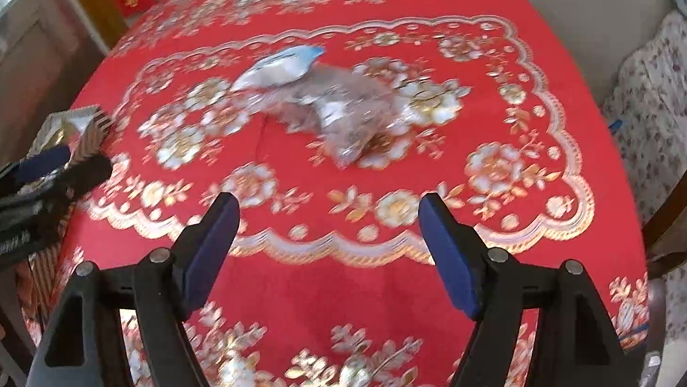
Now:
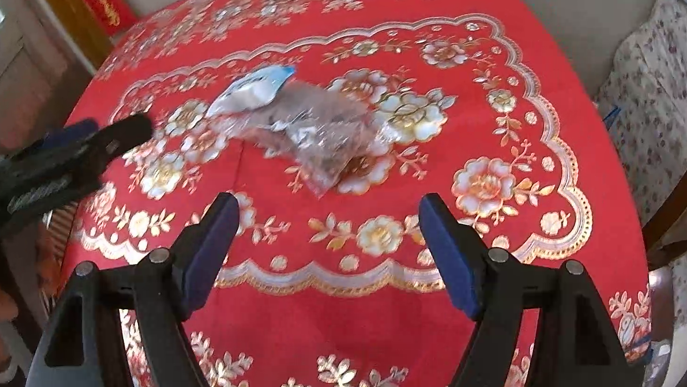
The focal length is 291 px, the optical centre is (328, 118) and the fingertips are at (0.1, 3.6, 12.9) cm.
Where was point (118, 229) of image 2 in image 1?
[130, 198]
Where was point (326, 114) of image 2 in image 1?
[352, 92]
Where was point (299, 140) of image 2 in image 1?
[325, 115]
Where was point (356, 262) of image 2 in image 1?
[375, 233]
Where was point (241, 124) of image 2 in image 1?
[268, 98]
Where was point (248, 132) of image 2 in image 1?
[275, 106]
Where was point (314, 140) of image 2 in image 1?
[339, 115]
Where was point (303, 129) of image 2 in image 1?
[330, 104]
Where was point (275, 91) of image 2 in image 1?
[306, 67]
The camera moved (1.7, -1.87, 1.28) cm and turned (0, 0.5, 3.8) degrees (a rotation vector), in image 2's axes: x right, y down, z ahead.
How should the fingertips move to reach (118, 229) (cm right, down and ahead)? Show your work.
Match in image 1: (130, 198)
Lens distortion: too large to triangulate
Estimated depth ≈ 23.4 cm
Right of the camera ≈ -22.5 cm
Down from the camera ≈ 11.9 cm
From the fingertips = (right, down, depth) - fingertips = (-22.5, 11.9, 23.4) - (0.1, 3.6, 12.9) = (-22.6, 8.3, 10.5) cm
Would the fingertips close on that exact spot? no
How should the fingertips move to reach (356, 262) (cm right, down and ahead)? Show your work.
Match in image 1: (375, 233)
Lens distortion: too large to triangulate
Estimated depth ≈ 17.5 cm
Right of the camera ≈ 1.9 cm
Down from the camera ≈ 9.6 cm
From the fingertips = (right, down, depth) - fingertips = (1.9, 9.6, 17.5) - (0.1, 3.6, 12.9) = (1.8, 6.0, 4.6) cm
Would the fingertips close on that exact spot? no
